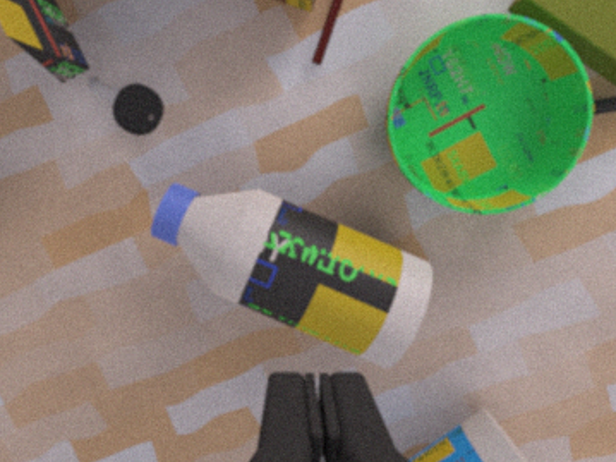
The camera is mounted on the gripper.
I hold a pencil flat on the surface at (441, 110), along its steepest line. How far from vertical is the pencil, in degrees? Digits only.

90

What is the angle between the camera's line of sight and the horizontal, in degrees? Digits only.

81

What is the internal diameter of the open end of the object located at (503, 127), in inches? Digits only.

4

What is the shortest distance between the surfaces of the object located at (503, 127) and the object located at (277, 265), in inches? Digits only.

1

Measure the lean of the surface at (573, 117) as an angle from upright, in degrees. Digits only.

5

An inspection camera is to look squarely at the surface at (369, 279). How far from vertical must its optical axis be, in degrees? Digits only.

29

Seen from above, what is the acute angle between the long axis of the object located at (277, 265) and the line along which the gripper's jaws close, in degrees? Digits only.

23

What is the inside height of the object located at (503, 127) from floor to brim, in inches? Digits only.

1

